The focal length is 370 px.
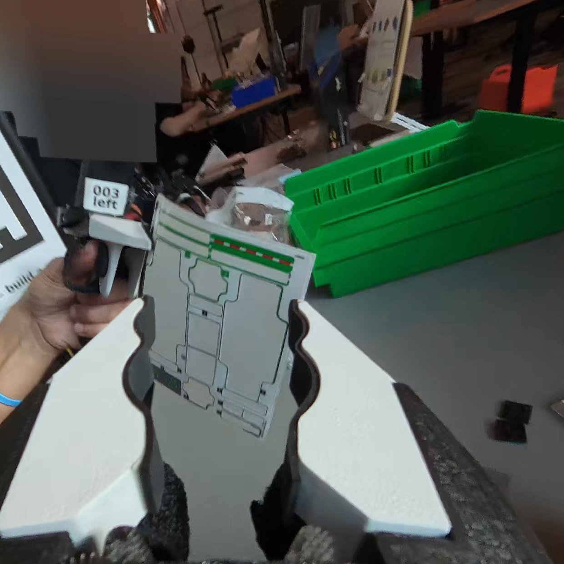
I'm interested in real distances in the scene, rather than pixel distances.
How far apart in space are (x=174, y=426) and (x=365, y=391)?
12.00 inches

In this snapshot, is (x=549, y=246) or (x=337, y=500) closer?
(x=337, y=500)

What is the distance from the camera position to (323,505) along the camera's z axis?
6.4 centimetres

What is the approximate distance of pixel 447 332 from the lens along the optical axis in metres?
0.376

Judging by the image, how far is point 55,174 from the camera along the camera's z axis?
64.3cm

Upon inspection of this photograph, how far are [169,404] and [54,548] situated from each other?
0.347 m

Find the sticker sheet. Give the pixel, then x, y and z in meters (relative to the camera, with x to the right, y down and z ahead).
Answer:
[226,319], at (-0.032, 0.022, 0.204)

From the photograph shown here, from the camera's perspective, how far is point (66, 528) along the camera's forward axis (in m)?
0.051

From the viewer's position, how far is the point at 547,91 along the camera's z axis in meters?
3.252

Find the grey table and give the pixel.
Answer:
[474, 329]

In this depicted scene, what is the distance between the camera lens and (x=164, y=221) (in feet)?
0.712

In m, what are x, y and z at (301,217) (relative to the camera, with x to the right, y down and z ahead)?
(0.025, -0.095, 0.614)

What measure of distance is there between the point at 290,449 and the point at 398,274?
1.382 feet

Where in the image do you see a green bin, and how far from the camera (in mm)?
[451,206], 432 mm

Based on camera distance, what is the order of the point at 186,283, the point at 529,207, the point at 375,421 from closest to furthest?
1. the point at 375,421
2. the point at 186,283
3. the point at 529,207

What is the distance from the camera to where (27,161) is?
469mm

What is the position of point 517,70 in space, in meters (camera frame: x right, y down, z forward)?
(1.563, -1.394, 3.078)

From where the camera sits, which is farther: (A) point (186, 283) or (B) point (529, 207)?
(B) point (529, 207)

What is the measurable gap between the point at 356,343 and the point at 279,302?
221mm

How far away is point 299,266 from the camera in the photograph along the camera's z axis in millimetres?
184
